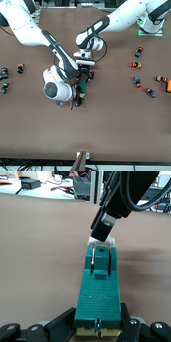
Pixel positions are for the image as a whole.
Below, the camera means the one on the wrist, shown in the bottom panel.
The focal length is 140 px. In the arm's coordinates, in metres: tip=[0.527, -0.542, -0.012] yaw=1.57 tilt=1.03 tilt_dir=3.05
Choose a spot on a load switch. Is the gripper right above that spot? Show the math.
Load switch: at (98, 288)
Where the gripper would land: (98, 310)
Error right in the picture ≈ -0.003 m
Error up in the picture ≈ 0.004 m
Picture right, in the arm's axes = (cos(yaw), sin(yaw)) = (cos(1.57), sin(1.57)) = (0.001, 1.000)
Picture up, in the arm's axes = (-sin(yaw), cos(yaw)) = (-1.000, 0.001)
Move = error right × picture right + error up × picture up = -0.003 × (0.001, 1.000) + 0.004 × (-1.000, 0.001) = (-0.004, -0.003) m
New position = tip + move = (0.527, -0.542) + (-0.004, -0.003) = (0.523, -0.545) m
Distance to move = √((-0.004)² + (-0.003)²) = 0.005 m
Lined up (within 0.02 m)? 0.005 < 0.02, so yes
